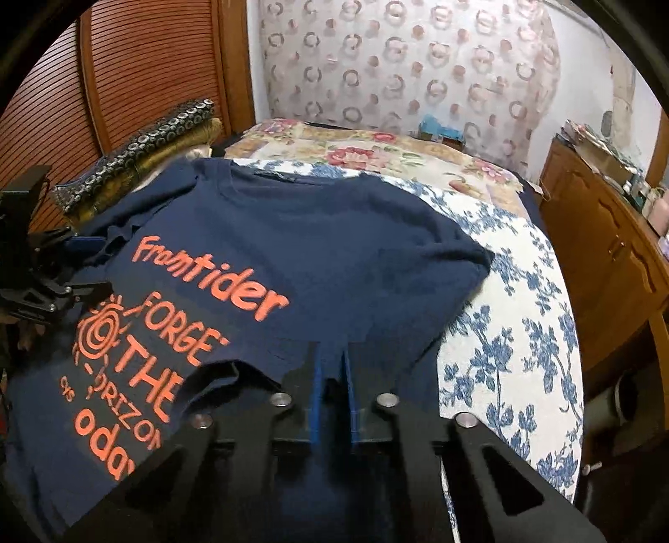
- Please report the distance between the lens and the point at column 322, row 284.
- Depth: 14 centimetres.
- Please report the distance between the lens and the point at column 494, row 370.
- Depth: 13 centimetres.
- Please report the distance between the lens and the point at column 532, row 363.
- Depth: 13 centimetres.
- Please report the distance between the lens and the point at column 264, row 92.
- Depth: 163 centimetres.
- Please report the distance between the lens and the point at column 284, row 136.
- Depth: 102 centimetres.
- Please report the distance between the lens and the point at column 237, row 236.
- Depth: 17 centimetres.
